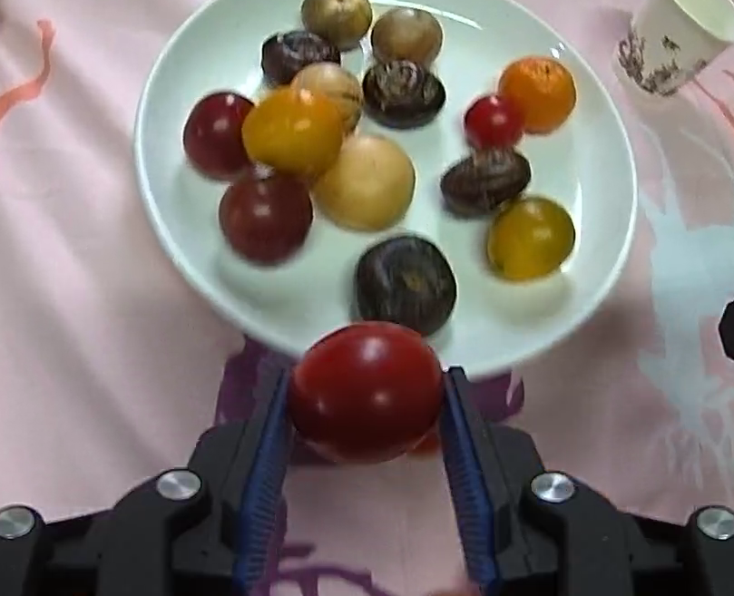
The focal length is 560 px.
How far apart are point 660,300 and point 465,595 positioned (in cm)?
18.7

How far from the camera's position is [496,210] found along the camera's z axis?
0.826 ft

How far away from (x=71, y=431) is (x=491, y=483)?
0.647ft

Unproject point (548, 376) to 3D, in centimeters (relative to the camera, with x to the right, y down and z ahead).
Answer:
(8.7, 3.9, 25.9)

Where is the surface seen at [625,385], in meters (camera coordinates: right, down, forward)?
(0.133, 0.047, 0.264)

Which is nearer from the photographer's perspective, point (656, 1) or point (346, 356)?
point (346, 356)

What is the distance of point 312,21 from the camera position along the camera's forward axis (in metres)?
0.28

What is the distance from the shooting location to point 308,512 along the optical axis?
0.725 ft

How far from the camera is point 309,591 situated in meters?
0.21

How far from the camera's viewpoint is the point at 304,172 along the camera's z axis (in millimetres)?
230

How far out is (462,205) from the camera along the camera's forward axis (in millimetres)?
253

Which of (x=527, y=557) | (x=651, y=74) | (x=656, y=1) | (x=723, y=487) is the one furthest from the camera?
(x=651, y=74)

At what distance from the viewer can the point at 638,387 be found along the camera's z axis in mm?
264

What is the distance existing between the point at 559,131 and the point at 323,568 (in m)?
0.26

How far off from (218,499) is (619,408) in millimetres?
234

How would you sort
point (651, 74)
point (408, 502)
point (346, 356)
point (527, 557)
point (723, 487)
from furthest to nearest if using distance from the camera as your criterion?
point (651, 74) > point (723, 487) > point (408, 502) > point (346, 356) > point (527, 557)

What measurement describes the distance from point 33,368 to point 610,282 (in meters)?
0.27

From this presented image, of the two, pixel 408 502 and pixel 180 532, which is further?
pixel 408 502

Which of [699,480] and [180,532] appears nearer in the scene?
[180,532]

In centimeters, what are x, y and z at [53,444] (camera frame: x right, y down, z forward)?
(-13.5, 6.7, 20.9)

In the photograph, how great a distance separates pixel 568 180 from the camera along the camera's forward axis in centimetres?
29.2

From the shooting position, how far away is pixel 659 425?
258 mm

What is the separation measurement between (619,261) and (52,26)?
0.35 meters
